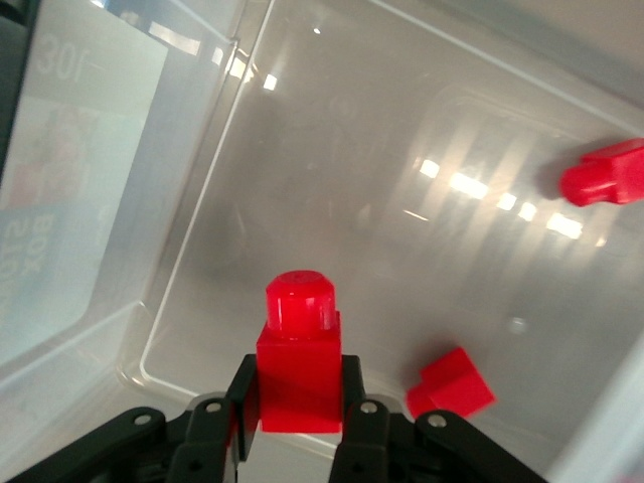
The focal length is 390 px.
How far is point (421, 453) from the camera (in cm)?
10.5
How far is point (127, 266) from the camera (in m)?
0.25
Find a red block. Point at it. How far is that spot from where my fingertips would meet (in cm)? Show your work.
Where the fingertips would meet: pixel (300, 393), depth ~ 16.4 cm
Red block: pixel (298, 342), depth ~ 14.1 cm
Ahead = object depth - fingertip depth = 14.1 - 16.4 = -2.3 cm
Right of the fingertips ~ 0.1 cm
Down from the fingertips ~ -2.7 cm
Straight-line distance = sqrt(ahead**2 + right**2 + down**2) = sqrt((-2.3)**2 + 0.1**2 + (-2.7)**2) = 3.5 cm
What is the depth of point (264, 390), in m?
0.14
